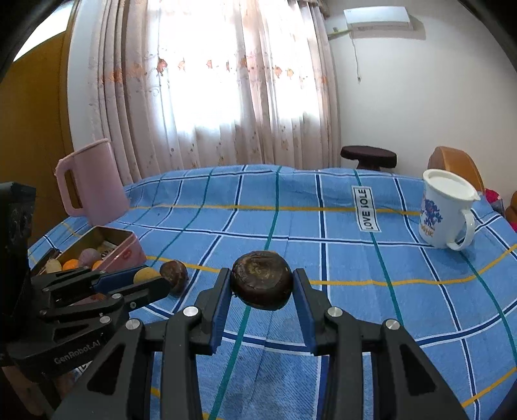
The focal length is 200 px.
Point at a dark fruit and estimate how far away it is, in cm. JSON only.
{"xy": [263, 281], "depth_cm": 10.9}
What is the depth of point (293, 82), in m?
1.489
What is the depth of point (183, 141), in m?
1.068
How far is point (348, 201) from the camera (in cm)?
31.2
